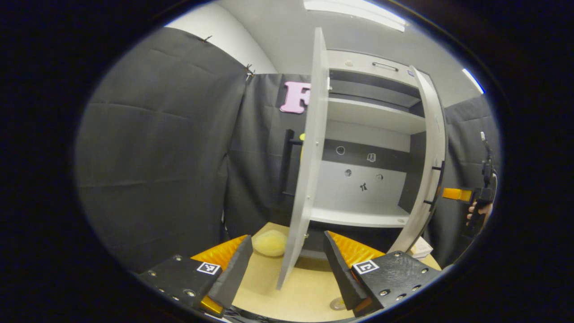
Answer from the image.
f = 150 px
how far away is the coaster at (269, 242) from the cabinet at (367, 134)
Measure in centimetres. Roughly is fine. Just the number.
79
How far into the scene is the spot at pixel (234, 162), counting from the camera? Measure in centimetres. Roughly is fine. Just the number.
96
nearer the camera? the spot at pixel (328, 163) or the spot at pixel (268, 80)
spot at pixel (328, 163)
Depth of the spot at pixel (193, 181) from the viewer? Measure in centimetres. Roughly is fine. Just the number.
70
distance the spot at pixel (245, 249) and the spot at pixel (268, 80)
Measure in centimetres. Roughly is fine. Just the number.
128
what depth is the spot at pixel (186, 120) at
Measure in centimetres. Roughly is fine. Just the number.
63
